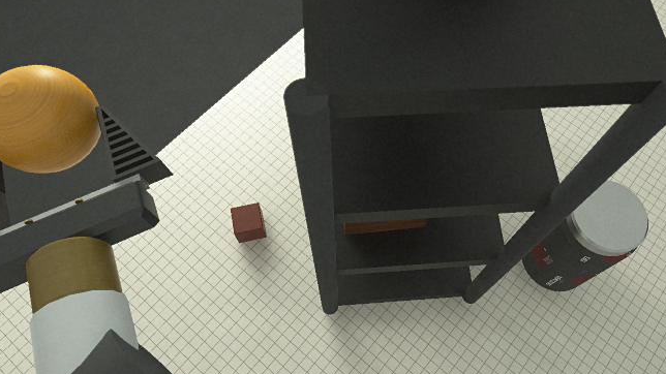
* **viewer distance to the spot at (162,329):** 57.6 cm
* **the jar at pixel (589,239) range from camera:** 45.5 cm
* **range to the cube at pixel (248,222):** 58.9 cm
